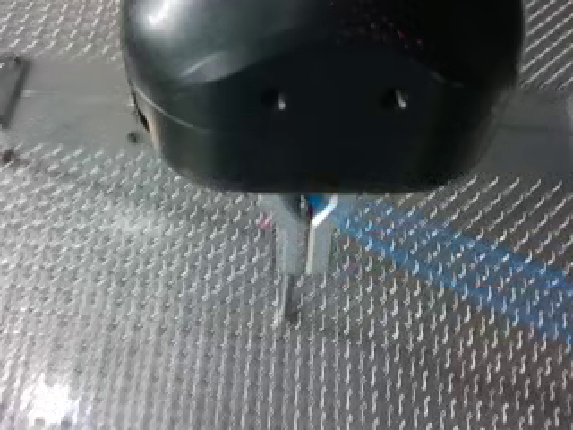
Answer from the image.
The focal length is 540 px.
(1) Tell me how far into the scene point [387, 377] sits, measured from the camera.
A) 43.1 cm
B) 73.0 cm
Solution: A
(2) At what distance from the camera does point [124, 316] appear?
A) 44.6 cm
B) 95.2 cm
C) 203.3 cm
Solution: A
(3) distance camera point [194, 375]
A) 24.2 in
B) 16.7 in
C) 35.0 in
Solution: B
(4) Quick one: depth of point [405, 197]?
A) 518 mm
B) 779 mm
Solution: A
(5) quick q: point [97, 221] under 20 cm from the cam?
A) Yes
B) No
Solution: B
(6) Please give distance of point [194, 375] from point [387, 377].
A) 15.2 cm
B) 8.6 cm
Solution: A
